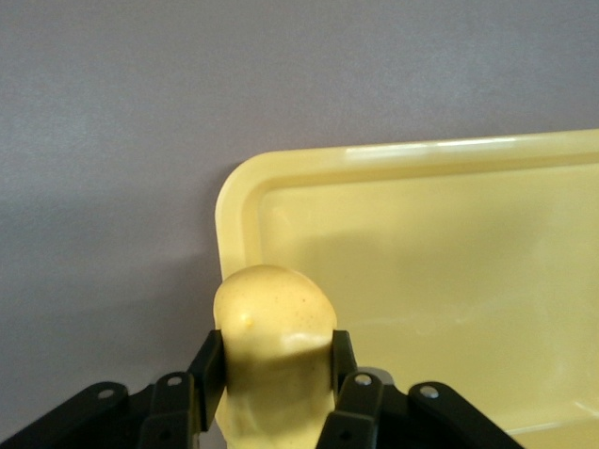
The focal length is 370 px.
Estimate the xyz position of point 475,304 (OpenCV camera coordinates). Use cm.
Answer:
(13.1, 6.0, 26.9)

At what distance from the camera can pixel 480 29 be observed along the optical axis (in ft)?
0.759

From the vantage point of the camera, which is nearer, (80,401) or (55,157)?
(80,401)

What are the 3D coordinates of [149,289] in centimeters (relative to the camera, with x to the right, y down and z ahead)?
(-9.9, 4.3, 24.1)

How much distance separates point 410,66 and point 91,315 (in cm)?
26.3

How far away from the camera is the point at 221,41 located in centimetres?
21.6

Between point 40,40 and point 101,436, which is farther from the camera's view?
point 40,40

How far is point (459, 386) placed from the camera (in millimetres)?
281

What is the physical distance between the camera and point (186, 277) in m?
0.242

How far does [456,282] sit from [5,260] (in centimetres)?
30.2

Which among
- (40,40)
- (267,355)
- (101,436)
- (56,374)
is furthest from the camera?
(56,374)

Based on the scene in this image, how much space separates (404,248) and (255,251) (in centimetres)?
10.3

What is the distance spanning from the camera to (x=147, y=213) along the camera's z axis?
23.1 cm

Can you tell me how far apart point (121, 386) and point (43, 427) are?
0.022m

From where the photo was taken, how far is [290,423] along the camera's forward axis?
0.141m

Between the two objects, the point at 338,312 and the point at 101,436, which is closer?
the point at 101,436

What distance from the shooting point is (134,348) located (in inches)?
9.75

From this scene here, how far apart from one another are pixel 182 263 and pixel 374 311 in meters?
0.137

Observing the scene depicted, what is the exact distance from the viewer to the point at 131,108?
21.8cm

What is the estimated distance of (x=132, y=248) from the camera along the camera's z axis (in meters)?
0.235

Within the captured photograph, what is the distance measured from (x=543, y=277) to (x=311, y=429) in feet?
0.736

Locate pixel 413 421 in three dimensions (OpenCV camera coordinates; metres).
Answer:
(0.033, 0.056, 0.103)

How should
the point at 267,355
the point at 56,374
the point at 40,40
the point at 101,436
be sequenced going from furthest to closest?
the point at 56,374
the point at 40,40
the point at 267,355
the point at 101,436
